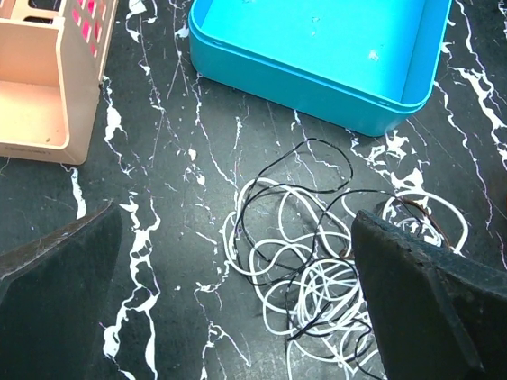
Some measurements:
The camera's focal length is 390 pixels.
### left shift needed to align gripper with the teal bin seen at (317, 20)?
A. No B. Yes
A

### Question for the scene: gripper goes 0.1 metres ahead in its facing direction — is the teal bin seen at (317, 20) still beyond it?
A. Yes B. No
A

